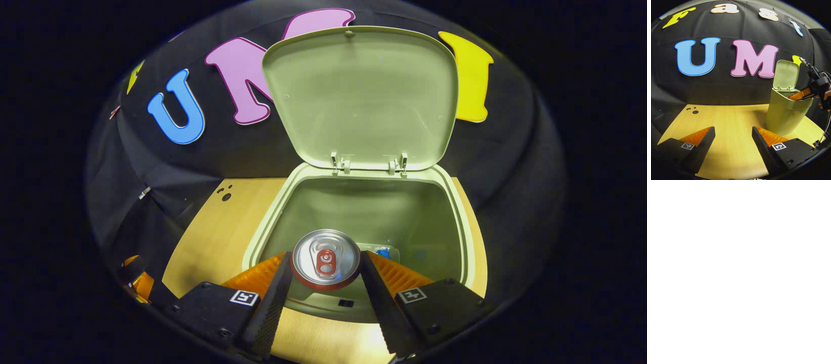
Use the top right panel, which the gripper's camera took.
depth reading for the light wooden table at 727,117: 55 cm
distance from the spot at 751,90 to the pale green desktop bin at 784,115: 37 cm
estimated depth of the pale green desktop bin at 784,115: 32 cm
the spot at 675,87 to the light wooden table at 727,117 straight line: 50 cm
